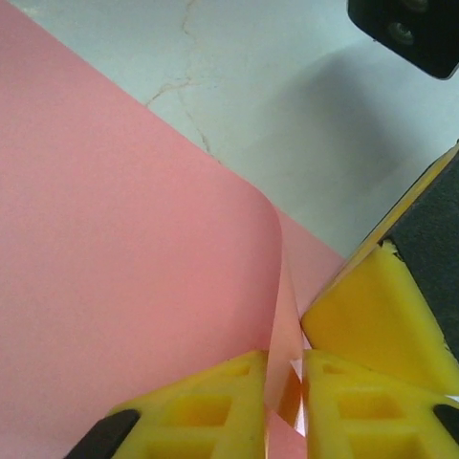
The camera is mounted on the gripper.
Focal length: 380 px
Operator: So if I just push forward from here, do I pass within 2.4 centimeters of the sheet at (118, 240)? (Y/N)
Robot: N
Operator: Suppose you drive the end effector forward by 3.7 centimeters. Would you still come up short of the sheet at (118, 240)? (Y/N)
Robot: N
